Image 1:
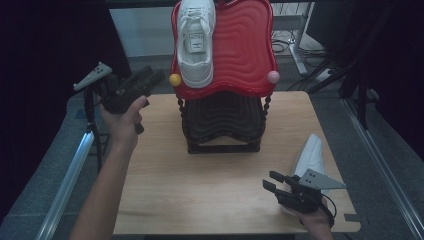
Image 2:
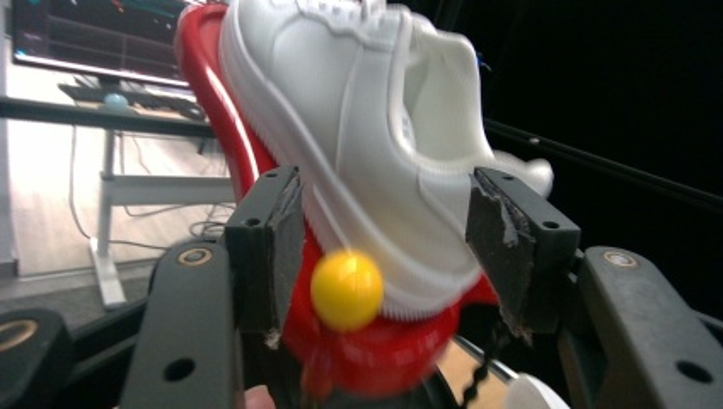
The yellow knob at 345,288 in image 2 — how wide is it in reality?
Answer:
About 0.031 meters, judging by the image.
